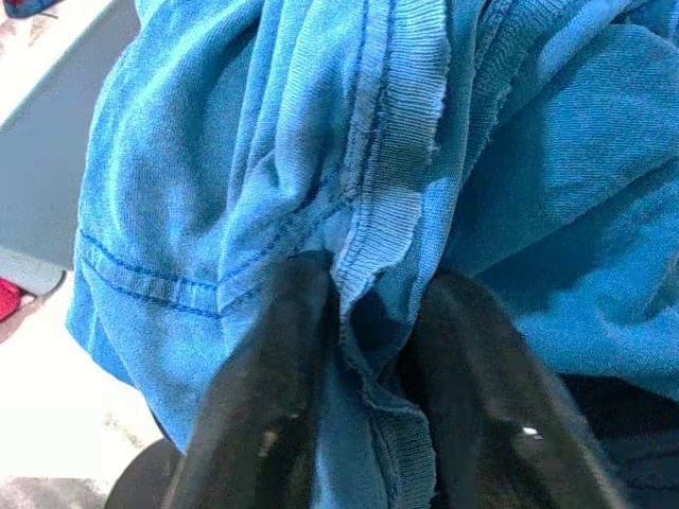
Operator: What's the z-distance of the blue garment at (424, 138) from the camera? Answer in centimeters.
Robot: I'd estimate 7.9 cm.
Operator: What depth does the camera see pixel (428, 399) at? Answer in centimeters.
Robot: Maybe 7.7 cm.
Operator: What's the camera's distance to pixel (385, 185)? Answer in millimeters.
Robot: Somewhere near 84 mm.
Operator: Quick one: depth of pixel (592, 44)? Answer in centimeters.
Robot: Depth: 8.3 cm.
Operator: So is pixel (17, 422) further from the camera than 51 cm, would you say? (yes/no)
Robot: yes
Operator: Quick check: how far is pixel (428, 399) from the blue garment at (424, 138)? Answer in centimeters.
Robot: Approximately 4.7 cm.
